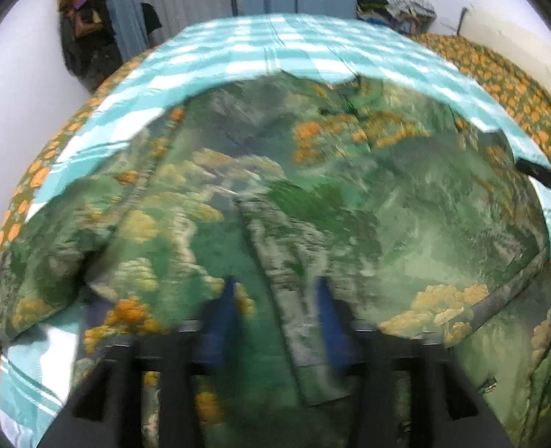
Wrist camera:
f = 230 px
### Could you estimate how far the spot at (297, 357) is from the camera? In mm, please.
The camera is 105 mm from the spot at (297, 357).

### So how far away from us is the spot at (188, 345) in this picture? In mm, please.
67 mm or so.

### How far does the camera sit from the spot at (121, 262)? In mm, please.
130 mm, roughly.

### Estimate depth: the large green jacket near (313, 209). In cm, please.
I'd say 14.5 cm.

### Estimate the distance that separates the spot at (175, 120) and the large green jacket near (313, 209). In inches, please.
Roughly 6.6 in.

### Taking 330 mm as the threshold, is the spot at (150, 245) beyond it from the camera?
No.

